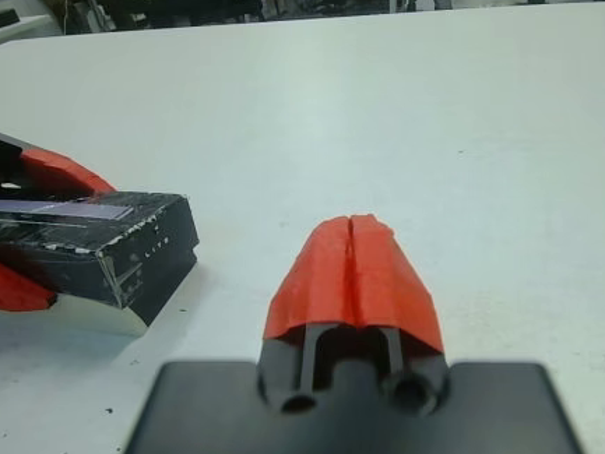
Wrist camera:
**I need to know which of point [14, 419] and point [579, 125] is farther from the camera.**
Point [579, 125].

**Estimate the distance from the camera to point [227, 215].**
21.4 centimeters.

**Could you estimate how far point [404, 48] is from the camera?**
43.6 centimeters.

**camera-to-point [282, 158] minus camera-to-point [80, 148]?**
-6.3 centimeters.

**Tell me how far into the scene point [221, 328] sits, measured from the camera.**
15.2 centimeters.

